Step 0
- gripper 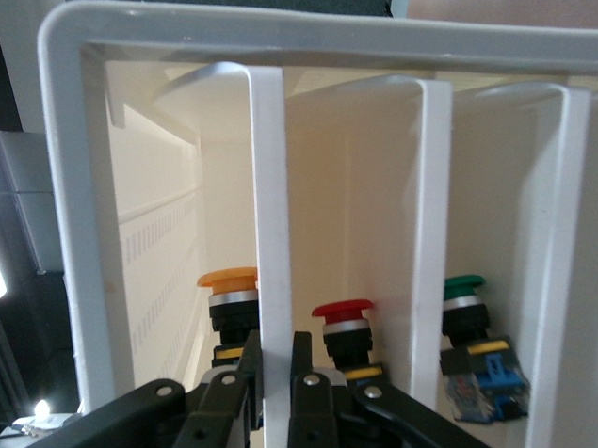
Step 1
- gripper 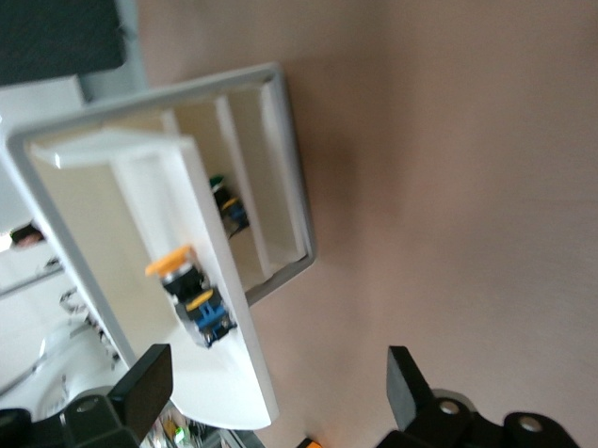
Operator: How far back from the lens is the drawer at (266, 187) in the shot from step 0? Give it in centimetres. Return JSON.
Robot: {"estimate_cm": 13.2}
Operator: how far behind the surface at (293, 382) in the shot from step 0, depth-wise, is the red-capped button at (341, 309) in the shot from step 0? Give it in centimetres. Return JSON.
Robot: {"estimate_cm": 9.3}
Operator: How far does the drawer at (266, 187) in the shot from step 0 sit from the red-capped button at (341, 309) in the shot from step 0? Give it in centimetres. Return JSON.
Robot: {"estimate_cm": 11.0}
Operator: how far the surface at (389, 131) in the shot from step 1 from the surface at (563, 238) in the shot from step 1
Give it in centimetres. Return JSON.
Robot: {"estimate_cm": 17.8}
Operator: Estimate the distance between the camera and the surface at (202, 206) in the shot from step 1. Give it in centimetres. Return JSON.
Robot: {"estimate_cm": 22.9}
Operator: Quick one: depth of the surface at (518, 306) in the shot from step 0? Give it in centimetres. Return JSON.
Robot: {"estimate_cm": 19.0}
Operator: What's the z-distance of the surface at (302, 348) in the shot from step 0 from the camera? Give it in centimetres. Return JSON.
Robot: {"estimate_cm": 14.3}
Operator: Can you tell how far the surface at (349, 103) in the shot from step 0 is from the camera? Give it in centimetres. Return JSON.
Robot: {"estimate_cm": 16.9}
